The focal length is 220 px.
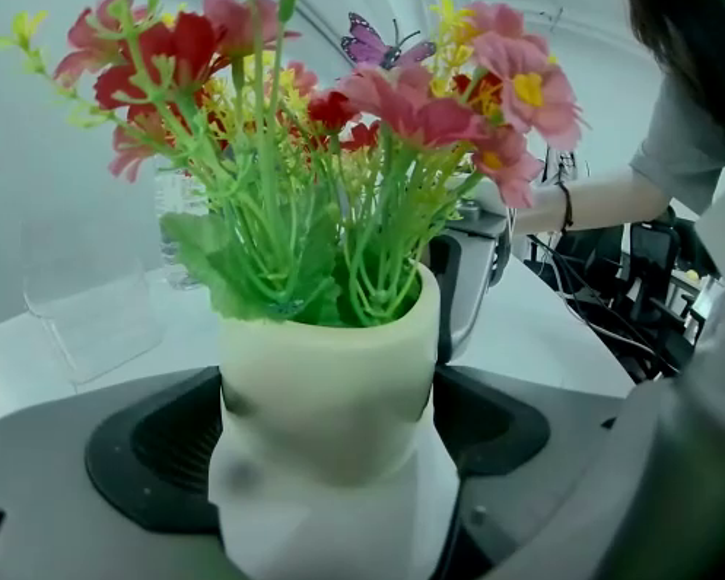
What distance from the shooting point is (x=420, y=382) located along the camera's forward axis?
0.095 m

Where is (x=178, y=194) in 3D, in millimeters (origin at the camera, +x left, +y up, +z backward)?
(197, 100, -175)

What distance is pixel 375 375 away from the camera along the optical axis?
0.079 metres

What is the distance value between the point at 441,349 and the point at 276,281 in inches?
3.14

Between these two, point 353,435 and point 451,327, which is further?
point 451,327

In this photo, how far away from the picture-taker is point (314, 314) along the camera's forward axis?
0.084 metres

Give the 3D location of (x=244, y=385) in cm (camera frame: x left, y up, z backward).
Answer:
(4.7, -4.1, -8.0)

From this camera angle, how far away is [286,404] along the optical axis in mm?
77

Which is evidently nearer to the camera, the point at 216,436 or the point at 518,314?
the point at 216,436

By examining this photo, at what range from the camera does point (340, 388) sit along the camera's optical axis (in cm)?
7.6

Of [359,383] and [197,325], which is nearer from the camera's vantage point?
[359,383]

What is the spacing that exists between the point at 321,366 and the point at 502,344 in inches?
8.74

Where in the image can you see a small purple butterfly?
(372, 41)

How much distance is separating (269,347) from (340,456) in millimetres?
58

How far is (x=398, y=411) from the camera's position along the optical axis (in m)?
0.090

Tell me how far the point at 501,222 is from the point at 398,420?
5.73 inches

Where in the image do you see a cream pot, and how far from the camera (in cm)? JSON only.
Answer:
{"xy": [326, 360], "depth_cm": 7.4}

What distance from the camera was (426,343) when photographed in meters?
0.093

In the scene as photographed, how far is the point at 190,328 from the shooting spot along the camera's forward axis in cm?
16.6
